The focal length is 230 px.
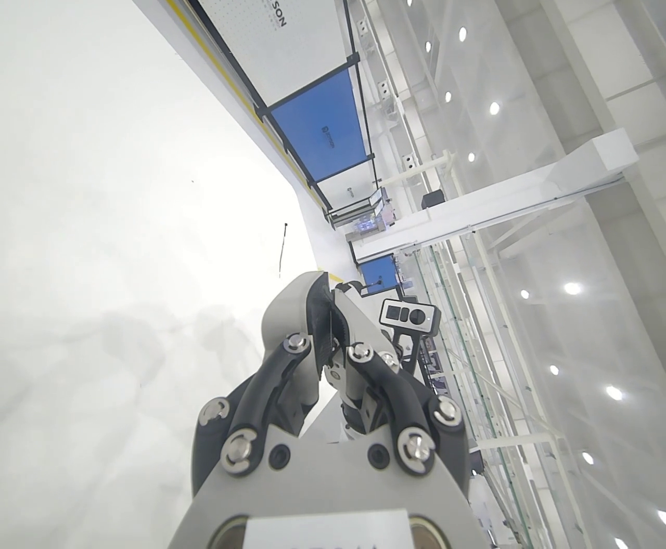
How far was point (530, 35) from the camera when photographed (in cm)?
260.7

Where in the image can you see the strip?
(330, 319)

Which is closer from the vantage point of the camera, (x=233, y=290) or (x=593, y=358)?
(x=233, y=290)

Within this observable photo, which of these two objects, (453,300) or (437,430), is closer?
(437,430)

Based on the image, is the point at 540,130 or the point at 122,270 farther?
the point at 540,130

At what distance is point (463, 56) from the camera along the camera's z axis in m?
3.33

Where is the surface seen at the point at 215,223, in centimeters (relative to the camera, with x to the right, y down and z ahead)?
(-14.6, -7.3, 30.5)

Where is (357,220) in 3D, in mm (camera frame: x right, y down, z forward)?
(471, -860, 3410)

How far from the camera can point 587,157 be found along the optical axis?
2.13 meters

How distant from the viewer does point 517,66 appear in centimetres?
271.4

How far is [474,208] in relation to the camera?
9.130ft

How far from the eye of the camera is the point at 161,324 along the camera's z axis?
0.20 m

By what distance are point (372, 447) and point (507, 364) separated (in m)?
5.18

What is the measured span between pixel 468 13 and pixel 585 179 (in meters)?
2.79

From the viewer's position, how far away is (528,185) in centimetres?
254.6

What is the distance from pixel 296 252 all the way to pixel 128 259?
1.241 feet

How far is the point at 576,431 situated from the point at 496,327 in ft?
5.25

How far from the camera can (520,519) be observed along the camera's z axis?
11.633ft
